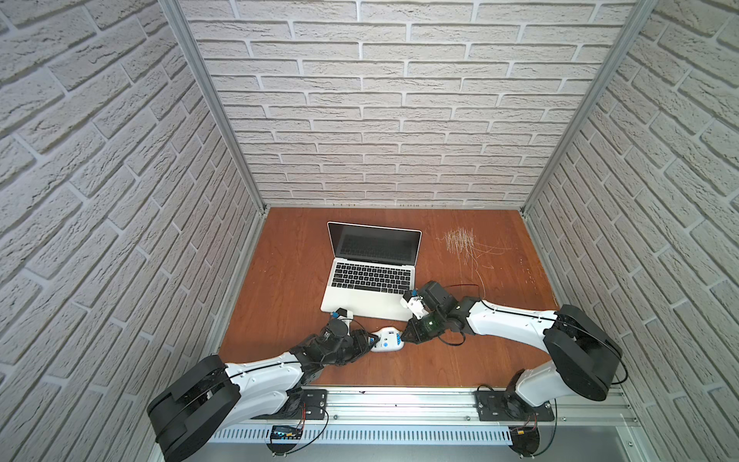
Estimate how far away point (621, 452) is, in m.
0.709
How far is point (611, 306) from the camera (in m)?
0.811
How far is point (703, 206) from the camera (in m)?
0.575
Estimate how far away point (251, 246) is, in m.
1.143
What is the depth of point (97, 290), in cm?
53.7
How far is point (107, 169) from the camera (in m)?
0.550
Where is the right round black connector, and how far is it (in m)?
(525, 440), 0.712 m
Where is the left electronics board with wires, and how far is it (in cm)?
(278, 432), 73.7 cm
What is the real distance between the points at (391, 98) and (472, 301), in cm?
67.3
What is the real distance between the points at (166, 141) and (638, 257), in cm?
125.1
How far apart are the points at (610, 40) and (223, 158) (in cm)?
124.1
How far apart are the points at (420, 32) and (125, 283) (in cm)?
94.4
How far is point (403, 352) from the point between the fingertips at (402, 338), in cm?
4.4
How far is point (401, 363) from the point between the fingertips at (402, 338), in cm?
7.0
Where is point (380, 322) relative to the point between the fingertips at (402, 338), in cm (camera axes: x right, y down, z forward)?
-6.7, -2.7, 6.8
